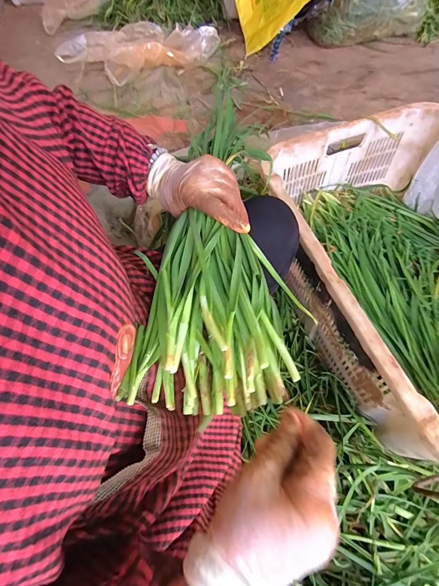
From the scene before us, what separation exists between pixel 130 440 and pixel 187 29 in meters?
1.88

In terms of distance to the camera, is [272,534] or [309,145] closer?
[272,534]

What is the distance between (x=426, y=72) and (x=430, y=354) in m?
1.48

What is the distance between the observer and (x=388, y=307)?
61.2 centimetres

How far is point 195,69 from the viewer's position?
57.68 inches

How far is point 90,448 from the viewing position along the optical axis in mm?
209

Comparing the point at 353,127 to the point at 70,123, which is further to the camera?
the point at 353,127

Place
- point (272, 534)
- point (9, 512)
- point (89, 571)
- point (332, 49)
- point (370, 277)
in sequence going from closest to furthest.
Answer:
point (9, 512) → point (272, 534) → point (89, 571) → point (370, 277) → point (332, 49)

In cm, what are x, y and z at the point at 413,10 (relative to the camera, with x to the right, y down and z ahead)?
(88.6, -129.2, 137.1)

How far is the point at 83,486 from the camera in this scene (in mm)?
217

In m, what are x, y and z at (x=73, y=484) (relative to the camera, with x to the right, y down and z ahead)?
(-0.099, 0.130, 0.203)

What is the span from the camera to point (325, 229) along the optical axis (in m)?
0.73

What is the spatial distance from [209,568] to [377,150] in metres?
0.88

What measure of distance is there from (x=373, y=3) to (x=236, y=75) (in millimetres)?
643

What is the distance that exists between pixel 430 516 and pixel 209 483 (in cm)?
47.6

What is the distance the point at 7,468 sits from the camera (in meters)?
0.16

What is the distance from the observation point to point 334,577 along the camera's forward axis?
48.3 cm

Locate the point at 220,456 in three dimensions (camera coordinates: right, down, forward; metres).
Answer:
(0.002, 0.247, 0.451)

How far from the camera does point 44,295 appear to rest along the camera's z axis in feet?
0.61

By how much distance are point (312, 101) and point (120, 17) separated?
1.29 metres

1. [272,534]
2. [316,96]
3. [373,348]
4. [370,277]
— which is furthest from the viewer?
[316,96]

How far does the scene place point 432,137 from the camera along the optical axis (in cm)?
74.7

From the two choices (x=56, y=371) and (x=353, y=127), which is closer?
(x=56, y=371)
